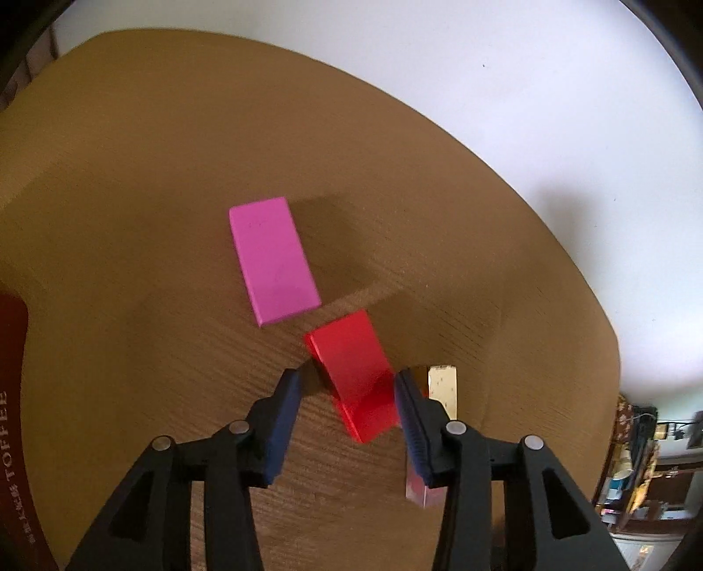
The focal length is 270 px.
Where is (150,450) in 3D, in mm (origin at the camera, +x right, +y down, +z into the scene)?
(-60, 46, 56)

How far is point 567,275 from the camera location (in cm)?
24.3

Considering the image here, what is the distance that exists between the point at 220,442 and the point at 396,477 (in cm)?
11.5

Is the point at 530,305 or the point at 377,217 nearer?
the point at 377,217

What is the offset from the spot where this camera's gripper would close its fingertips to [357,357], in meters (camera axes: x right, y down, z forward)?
(0.005, -0.007, -0.004)

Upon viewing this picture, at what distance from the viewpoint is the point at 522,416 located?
177mm

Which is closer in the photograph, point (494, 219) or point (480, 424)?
point (480, 424)

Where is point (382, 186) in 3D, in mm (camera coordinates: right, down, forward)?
(23, -76, 171)

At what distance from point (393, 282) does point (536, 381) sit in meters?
0.167

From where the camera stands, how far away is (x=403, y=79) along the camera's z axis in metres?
0.189

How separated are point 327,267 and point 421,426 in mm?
96

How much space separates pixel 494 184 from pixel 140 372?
1.025 feet

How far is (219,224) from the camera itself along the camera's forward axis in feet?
0.430

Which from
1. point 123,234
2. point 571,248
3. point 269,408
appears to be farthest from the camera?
point 571,248

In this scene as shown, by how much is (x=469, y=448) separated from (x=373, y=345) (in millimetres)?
74

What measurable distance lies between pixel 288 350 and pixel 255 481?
2.92 inches

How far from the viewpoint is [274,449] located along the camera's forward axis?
0.235ft

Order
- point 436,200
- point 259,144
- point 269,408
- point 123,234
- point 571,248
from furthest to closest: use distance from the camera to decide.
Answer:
point 571,248, point 436,200, point 259,144, point 123,234, point 269,408

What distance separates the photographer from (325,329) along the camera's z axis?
125mm

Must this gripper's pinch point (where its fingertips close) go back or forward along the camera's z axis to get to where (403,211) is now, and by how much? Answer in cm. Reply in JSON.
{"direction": "forward", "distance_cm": 4.2}

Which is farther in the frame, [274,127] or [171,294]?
[274,127]

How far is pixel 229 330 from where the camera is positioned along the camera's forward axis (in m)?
0.123

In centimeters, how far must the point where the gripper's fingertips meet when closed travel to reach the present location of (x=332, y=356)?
1.3

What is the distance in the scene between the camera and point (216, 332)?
0.395 ft

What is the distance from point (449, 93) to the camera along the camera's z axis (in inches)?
7.21

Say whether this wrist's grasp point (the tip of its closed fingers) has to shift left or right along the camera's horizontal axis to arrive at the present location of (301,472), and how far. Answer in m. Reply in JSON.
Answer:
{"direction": "left", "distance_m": 0.024}

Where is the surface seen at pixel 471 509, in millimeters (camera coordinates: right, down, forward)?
(28, 48, 43)
